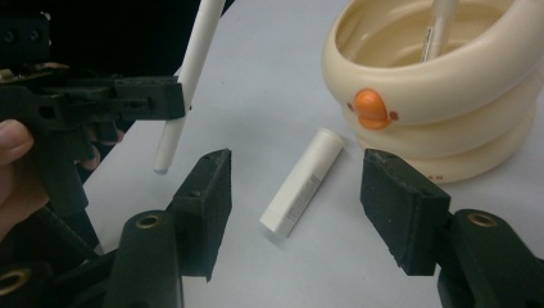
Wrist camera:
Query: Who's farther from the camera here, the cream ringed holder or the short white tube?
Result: The short white tube
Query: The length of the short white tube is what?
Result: 3.5 inches
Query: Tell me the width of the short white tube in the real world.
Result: 1.0 inches
